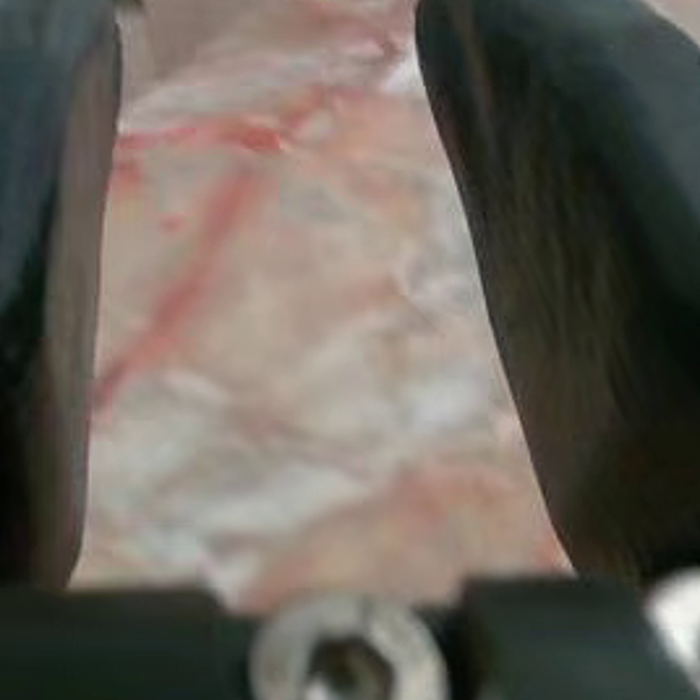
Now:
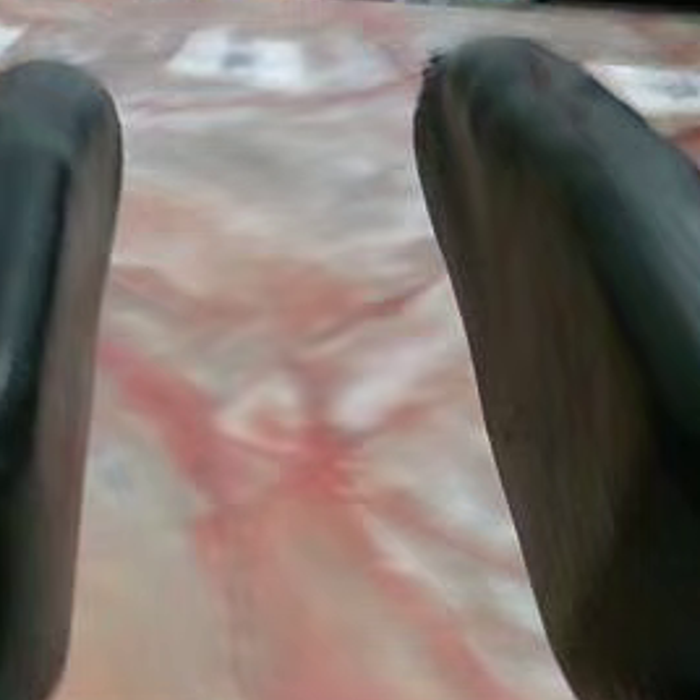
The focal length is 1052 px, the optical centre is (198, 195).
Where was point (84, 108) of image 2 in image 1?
on the gripper
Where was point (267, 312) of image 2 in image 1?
out of view
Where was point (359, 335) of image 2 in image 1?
out of view
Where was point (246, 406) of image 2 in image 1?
out of view
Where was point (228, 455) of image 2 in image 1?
out of view
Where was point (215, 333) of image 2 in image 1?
out of view
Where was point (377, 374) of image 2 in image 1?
out of view
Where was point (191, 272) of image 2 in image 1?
out of view
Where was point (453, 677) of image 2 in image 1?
out of view
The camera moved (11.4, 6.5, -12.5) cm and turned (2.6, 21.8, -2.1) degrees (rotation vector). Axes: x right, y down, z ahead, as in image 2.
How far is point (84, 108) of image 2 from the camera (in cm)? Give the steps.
Same point in image 1: it moves with the camera, so can't triangulate
Depth ~ 8.6 cm
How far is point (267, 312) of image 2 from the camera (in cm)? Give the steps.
Same point in image 1: out of view, so can't triangulate
Depth ~ 42.9 cm
